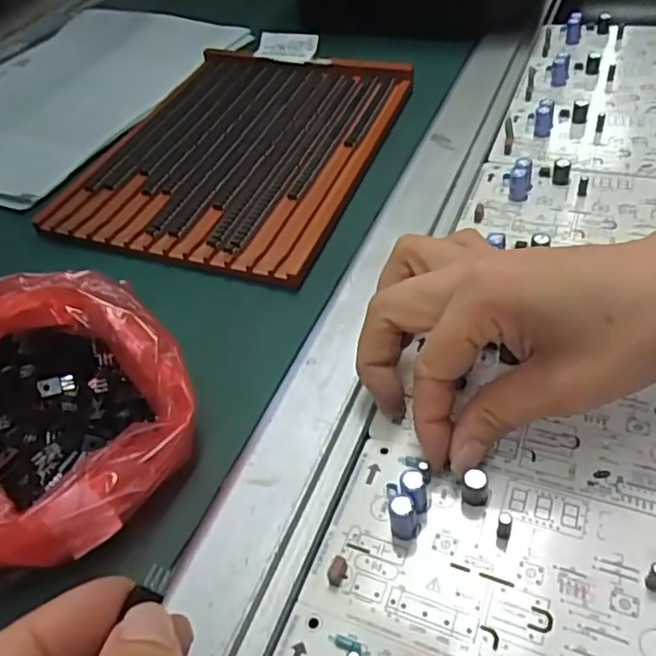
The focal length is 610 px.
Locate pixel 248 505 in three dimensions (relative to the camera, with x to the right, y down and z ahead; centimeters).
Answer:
(-3.2, 7.2, 24.7)

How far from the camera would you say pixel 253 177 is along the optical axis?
398mm

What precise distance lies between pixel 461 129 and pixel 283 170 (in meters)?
0.126

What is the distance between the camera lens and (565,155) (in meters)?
0.407

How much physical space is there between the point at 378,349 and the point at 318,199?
154mm

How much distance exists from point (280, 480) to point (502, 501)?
0.295 ft

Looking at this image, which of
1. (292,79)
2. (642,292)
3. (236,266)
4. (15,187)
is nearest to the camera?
(642,292)

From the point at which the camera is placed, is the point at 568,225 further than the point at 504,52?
No

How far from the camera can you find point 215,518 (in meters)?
0.246

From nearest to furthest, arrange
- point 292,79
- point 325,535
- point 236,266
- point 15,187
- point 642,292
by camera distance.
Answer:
point 642,292
point 325,535
point 236,266
point 15,187
point 292,79

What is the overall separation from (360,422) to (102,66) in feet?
1.465

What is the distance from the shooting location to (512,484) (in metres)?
0.251

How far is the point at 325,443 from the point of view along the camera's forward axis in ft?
0.864

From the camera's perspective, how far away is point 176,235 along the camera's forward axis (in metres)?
0.364

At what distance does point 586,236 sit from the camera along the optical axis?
34.8 cm

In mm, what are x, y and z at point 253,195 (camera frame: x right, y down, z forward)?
(-47, -83, 384)

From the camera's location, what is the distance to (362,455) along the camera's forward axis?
0.269 metres

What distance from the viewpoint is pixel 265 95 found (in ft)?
1.514

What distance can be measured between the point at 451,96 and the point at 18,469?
1.202 feet

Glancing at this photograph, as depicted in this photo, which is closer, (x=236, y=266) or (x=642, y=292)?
(x=642, y=292)

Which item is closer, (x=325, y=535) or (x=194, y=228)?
(x=325, y=535)

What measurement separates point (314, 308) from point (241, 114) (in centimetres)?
19.5

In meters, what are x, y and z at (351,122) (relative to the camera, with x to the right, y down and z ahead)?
(0.016, -0.144, 0.429)
